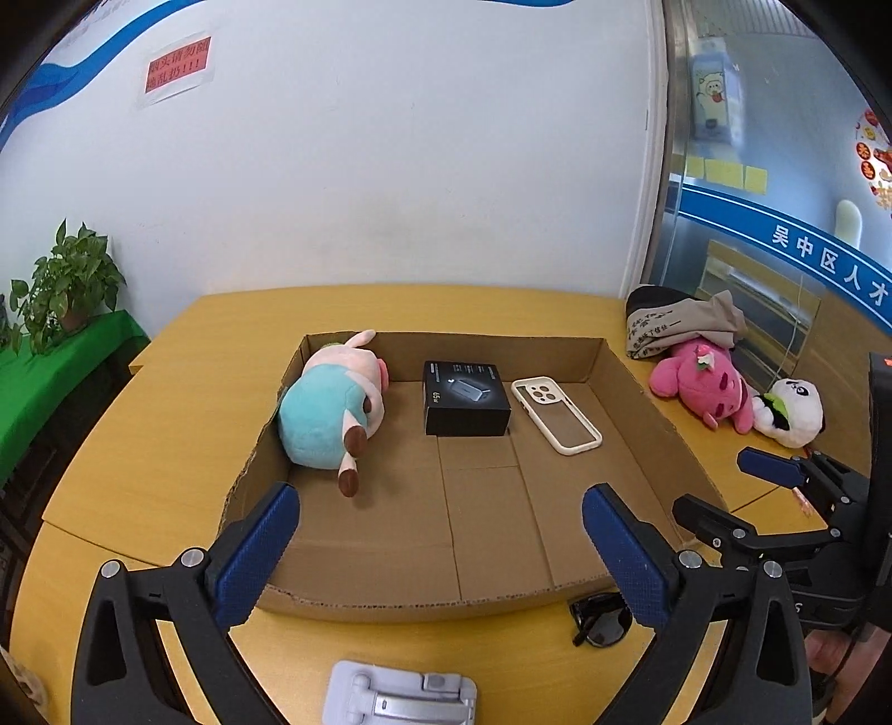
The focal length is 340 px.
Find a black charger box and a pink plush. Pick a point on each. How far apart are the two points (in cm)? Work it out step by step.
Black charger box: at (466, 401), depth ≈ 40.6 cm
Pink plush: at (698, 373), depth ≈ 46.3 cm
Offset across the image ≈ 40.9 cm
Depth offset = 46.3 - 40.6 = 5.7 cm
Straight-line distance = sqrt(offset across the image^2 + depth offset^2) = sqrt(40.9^2 + 5.7^2) = 41.3 cm
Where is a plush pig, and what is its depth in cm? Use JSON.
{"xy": [329, 414], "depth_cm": 30.4}
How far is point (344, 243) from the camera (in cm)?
83.3
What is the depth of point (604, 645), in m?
0.206
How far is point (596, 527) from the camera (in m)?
0.096
